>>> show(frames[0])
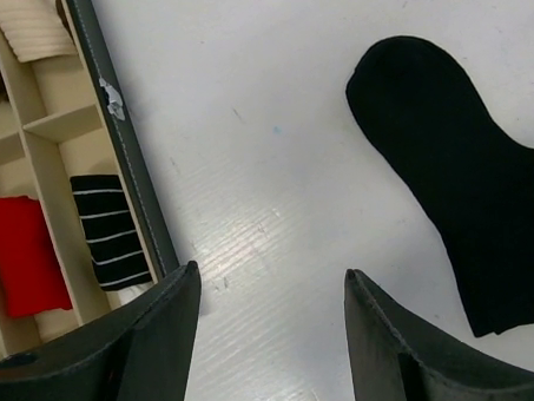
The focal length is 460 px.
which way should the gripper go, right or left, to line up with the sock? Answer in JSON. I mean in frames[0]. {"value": "right"}
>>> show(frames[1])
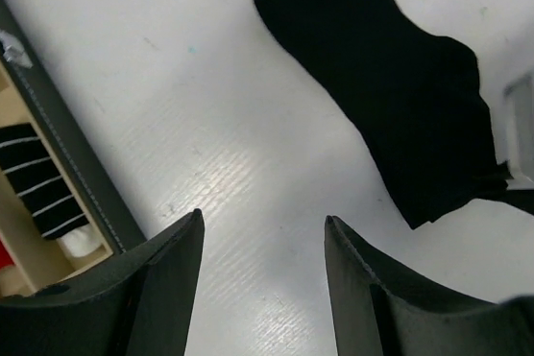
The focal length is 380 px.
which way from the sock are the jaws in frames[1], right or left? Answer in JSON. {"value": "right"}
